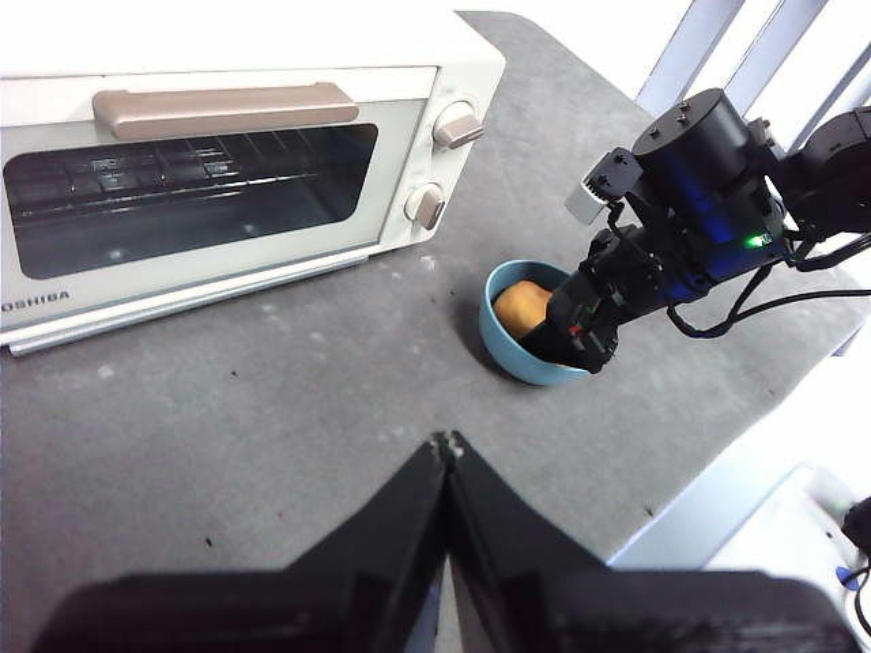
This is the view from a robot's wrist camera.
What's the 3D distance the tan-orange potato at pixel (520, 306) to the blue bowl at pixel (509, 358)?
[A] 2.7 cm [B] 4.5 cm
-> [B]
